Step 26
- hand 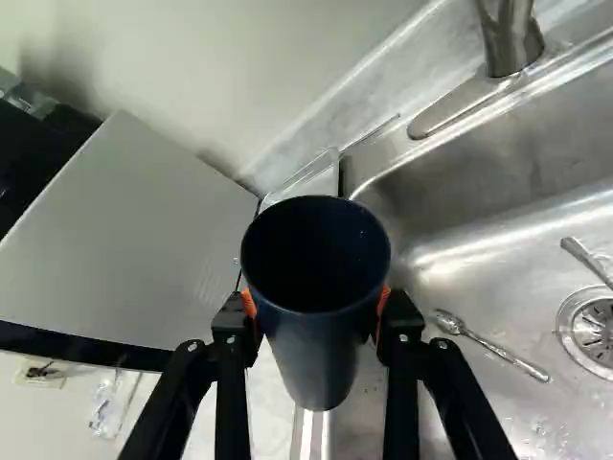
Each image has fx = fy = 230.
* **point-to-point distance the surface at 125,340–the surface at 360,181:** 401 mm
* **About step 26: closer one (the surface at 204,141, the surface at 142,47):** the surface at 142,47
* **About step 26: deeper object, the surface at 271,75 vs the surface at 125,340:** the surface at 271,75
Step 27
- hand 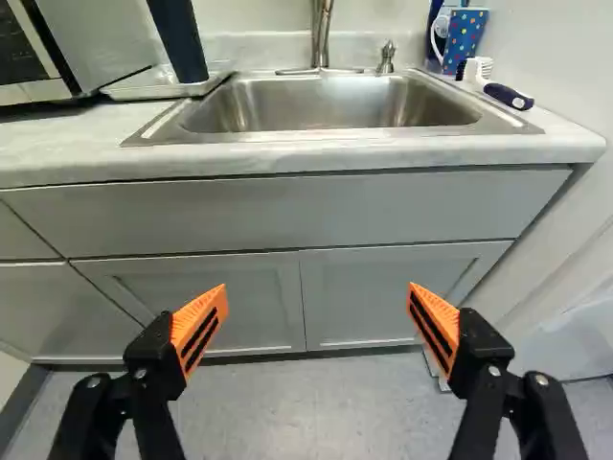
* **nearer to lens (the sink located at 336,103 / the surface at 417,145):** the surface at 417,145
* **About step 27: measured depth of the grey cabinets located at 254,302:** 607 mm
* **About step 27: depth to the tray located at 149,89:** 476 mm
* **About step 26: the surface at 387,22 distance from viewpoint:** 317 mm
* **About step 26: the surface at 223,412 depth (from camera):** 89 mm
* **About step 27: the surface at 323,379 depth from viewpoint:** 888 mm
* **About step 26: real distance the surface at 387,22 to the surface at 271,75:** 191 mm
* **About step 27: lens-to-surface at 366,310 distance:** 675 mm
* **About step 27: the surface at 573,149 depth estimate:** 333 mm
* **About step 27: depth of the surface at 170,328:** 123 mm
